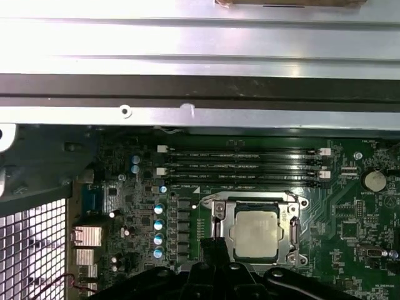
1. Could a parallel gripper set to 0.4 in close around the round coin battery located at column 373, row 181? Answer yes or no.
No.
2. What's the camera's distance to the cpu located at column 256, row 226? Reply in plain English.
The camera's distance to the cpu located at column 256, row 226 comes out to 9.0 in.
